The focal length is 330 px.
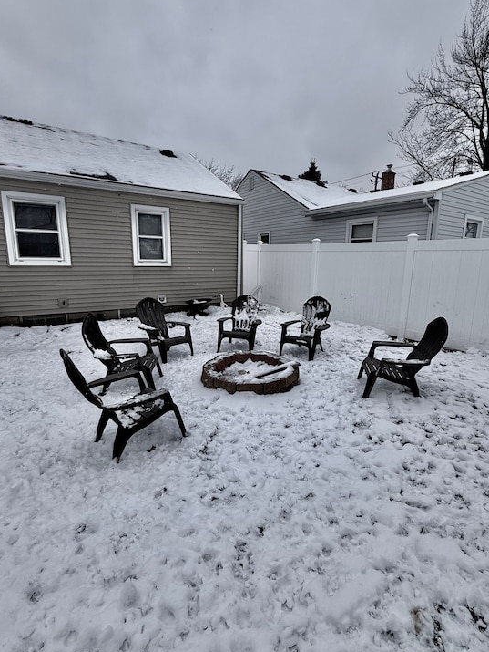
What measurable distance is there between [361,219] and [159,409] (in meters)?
9.40

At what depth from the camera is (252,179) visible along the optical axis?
14235 mm

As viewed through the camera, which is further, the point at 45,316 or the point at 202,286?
the point at 202,286

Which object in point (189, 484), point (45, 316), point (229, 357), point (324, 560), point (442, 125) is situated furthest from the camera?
point (442, 125)

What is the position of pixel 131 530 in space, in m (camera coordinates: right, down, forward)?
(-0.68, 1.24, 2.04)

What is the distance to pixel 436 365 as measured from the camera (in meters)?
4.59

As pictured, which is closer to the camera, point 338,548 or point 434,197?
point 338,548

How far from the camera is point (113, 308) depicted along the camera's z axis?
8083 millimetres

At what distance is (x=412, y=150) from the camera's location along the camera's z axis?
54.3ft

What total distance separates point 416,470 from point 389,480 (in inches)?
10.9

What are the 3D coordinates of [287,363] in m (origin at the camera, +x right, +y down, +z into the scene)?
(0.56, 0.48, 4.20)

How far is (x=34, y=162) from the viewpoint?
6976 mm

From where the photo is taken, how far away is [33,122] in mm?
8550

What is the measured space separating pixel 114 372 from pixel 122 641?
8.95 ft

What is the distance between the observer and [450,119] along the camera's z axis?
570 inches

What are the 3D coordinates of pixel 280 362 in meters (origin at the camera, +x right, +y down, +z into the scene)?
(0.49, 0.48, 4.37)

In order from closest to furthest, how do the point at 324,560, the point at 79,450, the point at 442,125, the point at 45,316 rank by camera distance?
the point at 324,560 → the point at 79,450 → the point at 45,316 → the point at 442,125

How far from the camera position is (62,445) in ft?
9.53

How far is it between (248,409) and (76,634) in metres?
2.16

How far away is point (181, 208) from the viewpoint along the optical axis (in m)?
8.49

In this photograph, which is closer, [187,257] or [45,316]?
[45,316]

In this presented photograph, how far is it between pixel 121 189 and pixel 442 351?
7.42 m

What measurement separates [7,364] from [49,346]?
41.2 inches
